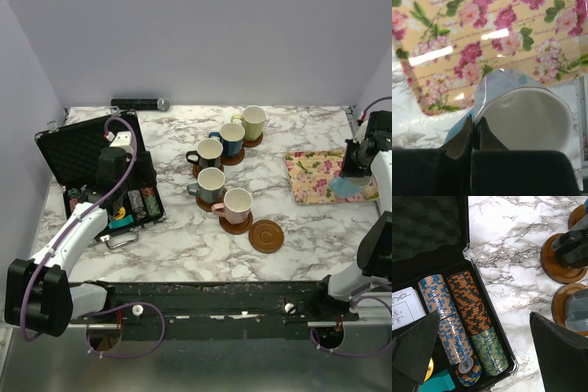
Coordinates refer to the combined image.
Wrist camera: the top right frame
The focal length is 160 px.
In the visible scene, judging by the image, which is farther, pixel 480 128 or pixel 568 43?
pixel 568 43

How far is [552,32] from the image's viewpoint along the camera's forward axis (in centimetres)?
25.3

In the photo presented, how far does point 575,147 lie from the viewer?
323 millimetres

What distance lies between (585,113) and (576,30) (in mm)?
161

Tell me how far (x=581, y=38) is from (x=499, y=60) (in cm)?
13.2

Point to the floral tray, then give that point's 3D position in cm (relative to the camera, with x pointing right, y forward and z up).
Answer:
(454, 49), at (-5.8, 26.0, 8.0)

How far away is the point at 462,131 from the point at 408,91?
0.744ft

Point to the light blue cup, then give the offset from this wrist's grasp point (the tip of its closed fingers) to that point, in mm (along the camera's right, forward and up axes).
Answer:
(528, 118), offset (58, 48, -4)

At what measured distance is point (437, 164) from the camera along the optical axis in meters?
0.036

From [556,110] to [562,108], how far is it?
0.011m

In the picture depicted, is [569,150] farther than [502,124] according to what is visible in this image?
Yes

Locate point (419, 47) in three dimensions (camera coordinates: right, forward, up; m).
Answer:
(-0.117, 0.260, 0.083)

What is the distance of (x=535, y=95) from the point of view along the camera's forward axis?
189 mm

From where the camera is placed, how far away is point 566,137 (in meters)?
0.151

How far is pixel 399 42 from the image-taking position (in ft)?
0.835

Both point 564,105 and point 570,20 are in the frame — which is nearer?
point 564,105

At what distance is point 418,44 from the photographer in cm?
25.8

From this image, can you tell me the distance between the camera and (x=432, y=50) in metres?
0.261

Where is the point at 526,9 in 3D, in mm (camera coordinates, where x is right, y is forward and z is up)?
(56, 243, 133)
